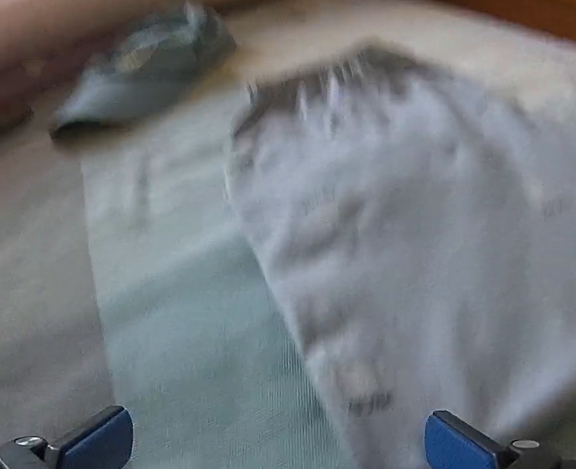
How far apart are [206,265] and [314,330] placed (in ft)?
0.29

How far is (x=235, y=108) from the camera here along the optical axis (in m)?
0.43

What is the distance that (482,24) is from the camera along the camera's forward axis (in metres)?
0.50

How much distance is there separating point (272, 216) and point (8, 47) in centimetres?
64.4

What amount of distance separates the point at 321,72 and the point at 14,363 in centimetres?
28.6

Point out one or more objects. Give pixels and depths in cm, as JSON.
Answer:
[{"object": "folded pale-grey garment", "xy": [464, 241], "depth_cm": 20.2}]

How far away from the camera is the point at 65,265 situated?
0.950 ft

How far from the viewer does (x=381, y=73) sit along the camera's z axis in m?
0.35

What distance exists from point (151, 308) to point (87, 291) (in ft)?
0.17

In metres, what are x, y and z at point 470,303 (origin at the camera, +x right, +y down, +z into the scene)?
(0.069, 0.024, 0.177)

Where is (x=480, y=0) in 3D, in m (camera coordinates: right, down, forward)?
(0.240, -0.303, 0.547)

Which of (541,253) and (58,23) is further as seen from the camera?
(58,23)

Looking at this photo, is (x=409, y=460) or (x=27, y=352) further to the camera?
(x=27, y=352)

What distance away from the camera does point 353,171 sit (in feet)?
0.85

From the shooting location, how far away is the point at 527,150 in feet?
0.79

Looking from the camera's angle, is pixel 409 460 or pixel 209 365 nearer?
pixel 409 460

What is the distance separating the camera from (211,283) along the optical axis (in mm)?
240

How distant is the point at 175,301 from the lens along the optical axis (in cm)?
23.5
